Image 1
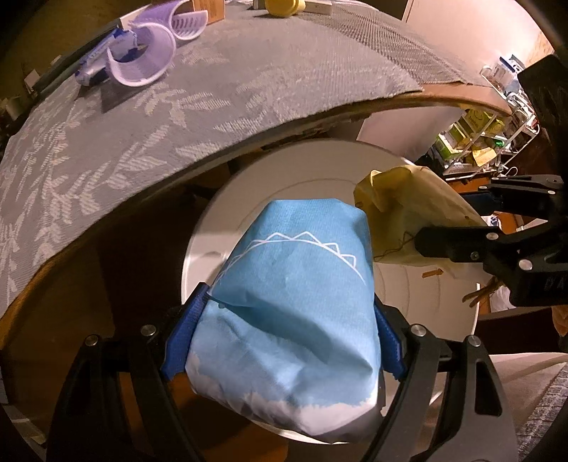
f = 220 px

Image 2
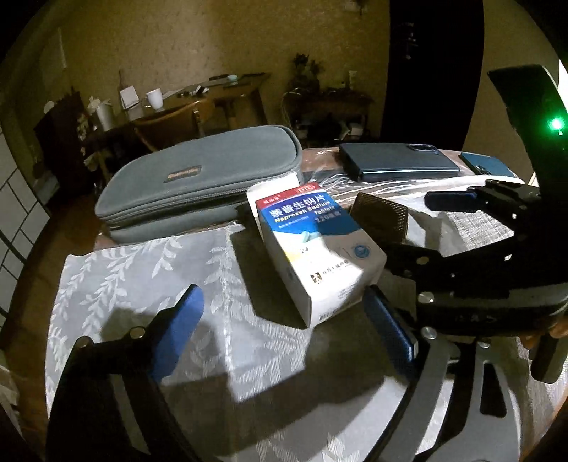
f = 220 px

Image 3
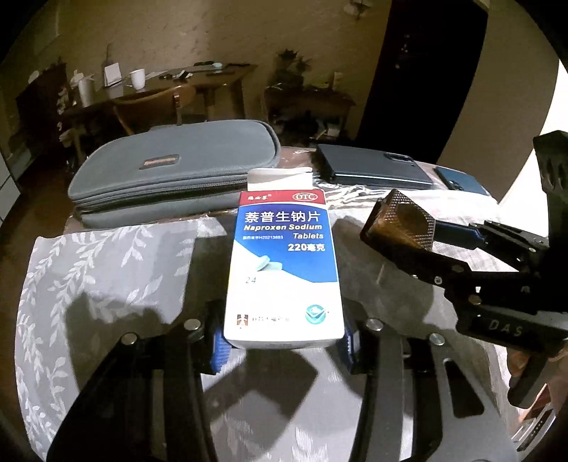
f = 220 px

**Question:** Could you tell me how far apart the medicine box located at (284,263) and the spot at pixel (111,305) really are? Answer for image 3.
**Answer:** Around 13.5 centimetres.

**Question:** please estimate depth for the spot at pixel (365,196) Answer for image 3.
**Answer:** Around 21.4 centimetres.

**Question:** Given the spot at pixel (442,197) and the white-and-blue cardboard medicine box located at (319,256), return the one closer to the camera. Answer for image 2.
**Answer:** The white-and-blue cardboard medicine box located at (319,256).

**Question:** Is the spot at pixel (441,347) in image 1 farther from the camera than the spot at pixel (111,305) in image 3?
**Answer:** No.

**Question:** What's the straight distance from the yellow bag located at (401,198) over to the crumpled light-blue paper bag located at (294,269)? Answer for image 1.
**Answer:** Around 8.8 centimetres.

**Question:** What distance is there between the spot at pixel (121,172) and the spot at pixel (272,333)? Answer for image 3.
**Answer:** Around 18.3 centimetres.

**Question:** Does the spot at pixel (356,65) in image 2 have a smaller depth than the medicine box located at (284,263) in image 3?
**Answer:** No.

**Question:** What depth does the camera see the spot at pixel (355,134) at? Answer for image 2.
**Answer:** Around 134.7 centimetres.

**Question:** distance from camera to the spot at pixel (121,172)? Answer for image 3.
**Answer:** Around 15.0 centimetres.

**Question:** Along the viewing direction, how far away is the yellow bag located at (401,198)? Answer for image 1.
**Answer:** Around 11.8 centimetres.

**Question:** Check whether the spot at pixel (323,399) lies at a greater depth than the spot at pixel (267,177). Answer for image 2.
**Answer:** No.

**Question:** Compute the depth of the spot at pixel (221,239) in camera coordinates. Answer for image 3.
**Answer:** Around 16.6 centimetres.

